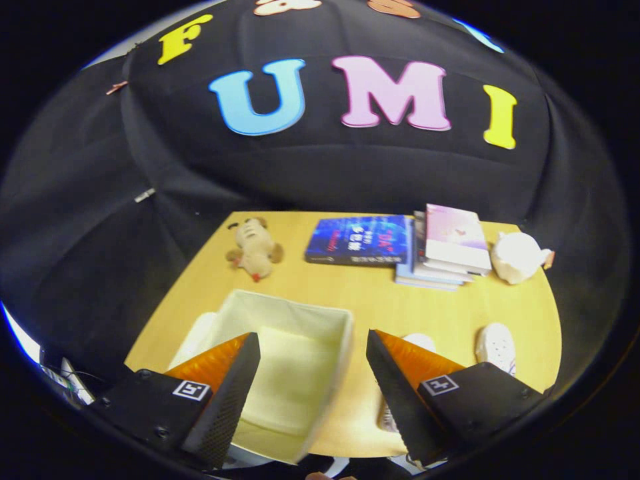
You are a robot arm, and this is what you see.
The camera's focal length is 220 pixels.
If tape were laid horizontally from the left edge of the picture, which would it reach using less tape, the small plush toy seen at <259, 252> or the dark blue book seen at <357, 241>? the small plush toy
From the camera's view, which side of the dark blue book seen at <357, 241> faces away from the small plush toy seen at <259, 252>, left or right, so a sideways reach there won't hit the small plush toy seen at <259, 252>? right
